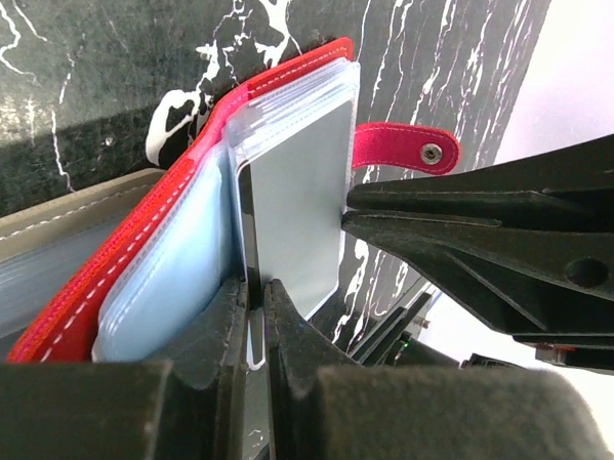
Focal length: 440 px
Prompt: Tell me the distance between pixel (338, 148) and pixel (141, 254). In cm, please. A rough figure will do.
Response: ~9 cm

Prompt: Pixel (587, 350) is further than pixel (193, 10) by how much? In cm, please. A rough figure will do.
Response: ~6 cm

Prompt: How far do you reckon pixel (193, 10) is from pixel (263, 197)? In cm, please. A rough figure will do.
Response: ~5 cm

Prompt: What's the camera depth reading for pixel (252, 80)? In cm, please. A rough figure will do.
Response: ~13 cm

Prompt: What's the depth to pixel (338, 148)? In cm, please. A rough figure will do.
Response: ~16 cm

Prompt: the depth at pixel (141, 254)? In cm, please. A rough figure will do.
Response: ~9 cm

